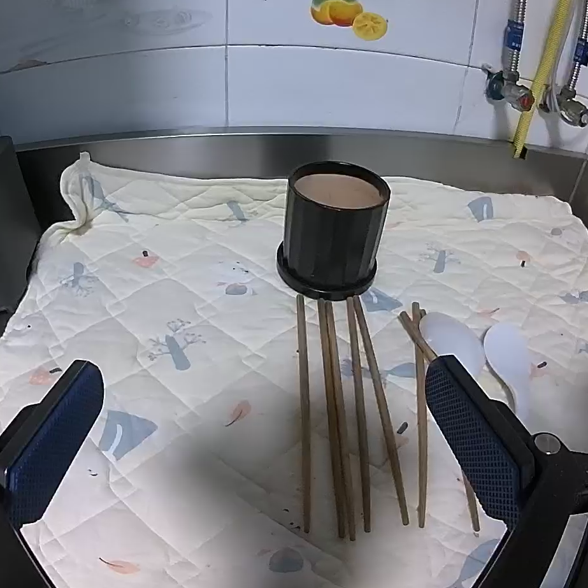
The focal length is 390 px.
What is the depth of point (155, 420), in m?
0.29
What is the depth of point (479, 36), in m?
0.43
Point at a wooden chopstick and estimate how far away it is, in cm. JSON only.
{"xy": [359, 314], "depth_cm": 38.7}
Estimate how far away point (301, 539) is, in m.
0.21
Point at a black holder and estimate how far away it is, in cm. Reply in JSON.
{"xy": [331, 242], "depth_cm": 36.6}
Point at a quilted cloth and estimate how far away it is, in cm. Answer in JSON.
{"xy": [172, 523], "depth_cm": 22.0}
